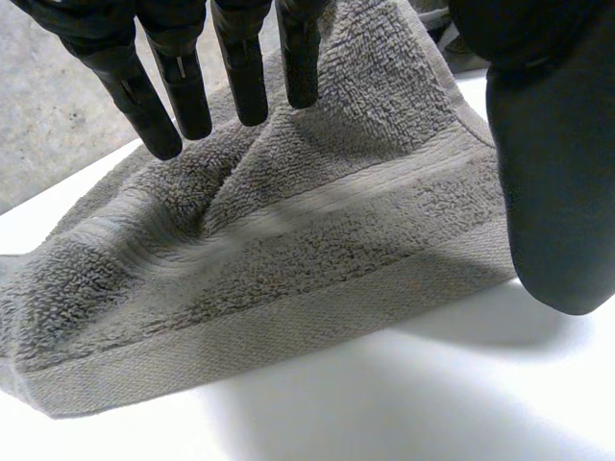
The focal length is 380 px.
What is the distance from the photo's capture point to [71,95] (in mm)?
609

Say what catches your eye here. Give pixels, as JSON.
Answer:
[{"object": "cloth", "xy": [317, 231]}]

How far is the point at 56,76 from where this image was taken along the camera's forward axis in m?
0.59

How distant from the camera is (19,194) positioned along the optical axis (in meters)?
0.57

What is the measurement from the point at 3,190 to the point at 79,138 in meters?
0.14

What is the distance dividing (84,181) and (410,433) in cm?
58.4

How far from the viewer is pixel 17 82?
558 millimetres

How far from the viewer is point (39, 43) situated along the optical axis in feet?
1.88

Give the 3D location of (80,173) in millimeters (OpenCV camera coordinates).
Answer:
(-373, -99, 613)

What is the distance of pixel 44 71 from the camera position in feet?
1.90

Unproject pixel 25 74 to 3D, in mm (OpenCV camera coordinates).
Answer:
(-426, -240, 563)

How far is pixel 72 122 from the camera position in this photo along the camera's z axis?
24.17 inches

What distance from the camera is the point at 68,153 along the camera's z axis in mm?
615
